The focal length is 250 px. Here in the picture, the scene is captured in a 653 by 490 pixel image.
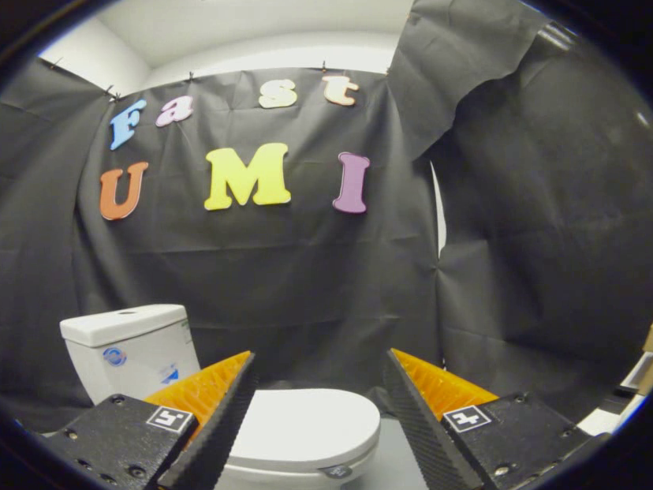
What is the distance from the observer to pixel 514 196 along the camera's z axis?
1.694ft

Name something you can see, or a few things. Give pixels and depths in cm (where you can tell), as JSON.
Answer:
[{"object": "toilet", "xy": [285, 450]}, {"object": "tank", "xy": [128, 351], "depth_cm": 32.7}]

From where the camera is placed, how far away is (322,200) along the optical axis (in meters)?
1.09

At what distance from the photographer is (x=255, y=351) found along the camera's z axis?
1064 millimetres

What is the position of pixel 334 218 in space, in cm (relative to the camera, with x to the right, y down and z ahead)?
(3.6, -13.4, 110.0)

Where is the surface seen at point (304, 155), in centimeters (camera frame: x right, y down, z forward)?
(-10.0, -46.8, 108.2)

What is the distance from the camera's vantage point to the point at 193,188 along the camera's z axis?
3.352ft

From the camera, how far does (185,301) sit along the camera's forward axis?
1017 millimetres

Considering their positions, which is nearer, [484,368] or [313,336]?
[484,368]

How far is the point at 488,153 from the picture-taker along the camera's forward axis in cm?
57.5

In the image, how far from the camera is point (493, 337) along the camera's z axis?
0.64 m

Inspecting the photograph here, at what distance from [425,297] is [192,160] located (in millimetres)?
1290

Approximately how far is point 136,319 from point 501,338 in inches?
38.38

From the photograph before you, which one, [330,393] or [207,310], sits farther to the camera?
[207,310]

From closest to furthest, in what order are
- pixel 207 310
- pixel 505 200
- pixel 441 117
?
pixel 505 200 < pixel 441 117 < pixel 207 310

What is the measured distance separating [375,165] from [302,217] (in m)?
0.44

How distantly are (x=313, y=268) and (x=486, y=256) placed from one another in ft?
2.29

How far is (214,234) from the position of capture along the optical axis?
1.03 metres
